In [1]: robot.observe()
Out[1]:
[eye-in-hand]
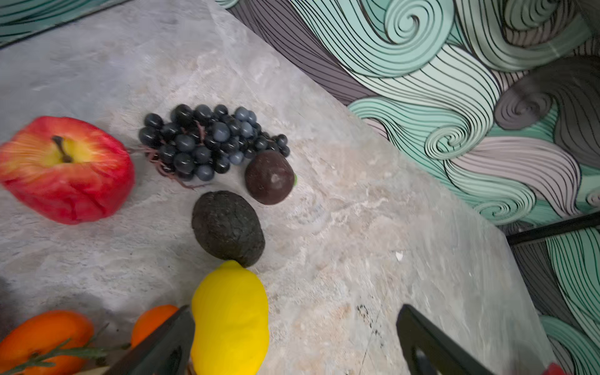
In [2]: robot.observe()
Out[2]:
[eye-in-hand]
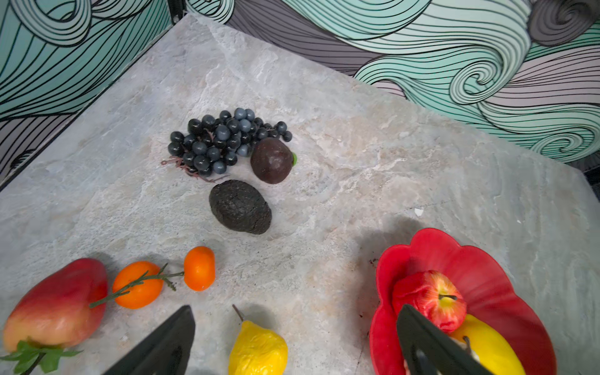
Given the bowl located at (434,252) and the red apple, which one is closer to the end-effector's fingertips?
red apple
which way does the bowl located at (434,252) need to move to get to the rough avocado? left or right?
left
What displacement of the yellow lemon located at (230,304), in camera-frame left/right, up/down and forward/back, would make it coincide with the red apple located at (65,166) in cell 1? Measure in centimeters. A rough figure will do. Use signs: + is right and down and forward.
[-10, -10, -2]
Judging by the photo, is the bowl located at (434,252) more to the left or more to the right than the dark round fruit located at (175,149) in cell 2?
right
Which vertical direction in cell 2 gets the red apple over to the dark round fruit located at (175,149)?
up
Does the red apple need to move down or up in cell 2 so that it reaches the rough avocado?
up
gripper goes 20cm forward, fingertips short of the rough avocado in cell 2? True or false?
false
